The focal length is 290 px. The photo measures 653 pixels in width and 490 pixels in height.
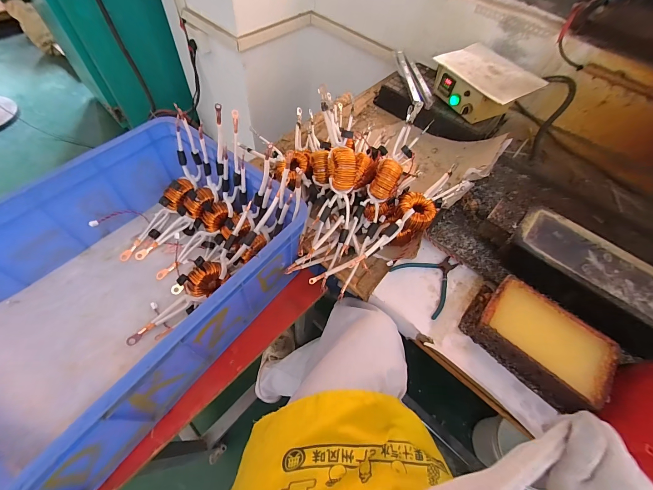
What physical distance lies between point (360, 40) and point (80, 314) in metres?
1.327

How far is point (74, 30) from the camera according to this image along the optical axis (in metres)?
1.225

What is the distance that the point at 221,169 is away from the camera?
0.607m

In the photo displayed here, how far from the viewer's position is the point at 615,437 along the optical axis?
0.830ft

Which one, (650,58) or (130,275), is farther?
(650,58)

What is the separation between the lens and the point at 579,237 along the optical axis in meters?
0.596

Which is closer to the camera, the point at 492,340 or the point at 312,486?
the point at 312,486

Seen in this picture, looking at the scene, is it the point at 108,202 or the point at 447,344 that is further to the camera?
the point at 108,202

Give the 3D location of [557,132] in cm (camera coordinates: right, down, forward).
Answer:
(72.6, -35.1, 91.0)

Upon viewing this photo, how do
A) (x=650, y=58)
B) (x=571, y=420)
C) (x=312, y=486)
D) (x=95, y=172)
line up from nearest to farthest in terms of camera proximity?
(x=571, y=420) → (x=312, y=486) → (x=95, y=172) → (x=650, y=58)

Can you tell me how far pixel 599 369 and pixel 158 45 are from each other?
1937 mm

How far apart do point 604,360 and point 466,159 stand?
1.722ft

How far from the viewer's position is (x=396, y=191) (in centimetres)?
66.4

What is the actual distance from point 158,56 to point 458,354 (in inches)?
70.31

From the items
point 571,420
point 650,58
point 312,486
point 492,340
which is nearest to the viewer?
point 571,420

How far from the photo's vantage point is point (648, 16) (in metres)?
0.683

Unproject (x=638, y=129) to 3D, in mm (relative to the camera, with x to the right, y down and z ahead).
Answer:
(866, -321, 805)

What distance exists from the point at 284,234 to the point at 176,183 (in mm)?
342

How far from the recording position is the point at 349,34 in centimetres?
120.0

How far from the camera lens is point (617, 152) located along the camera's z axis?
85.3cm

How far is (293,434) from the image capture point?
405 mm

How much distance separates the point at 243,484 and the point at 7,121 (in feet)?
8.100

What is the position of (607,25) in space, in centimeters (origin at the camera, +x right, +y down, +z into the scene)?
(70.0, -54.7, 72.3)
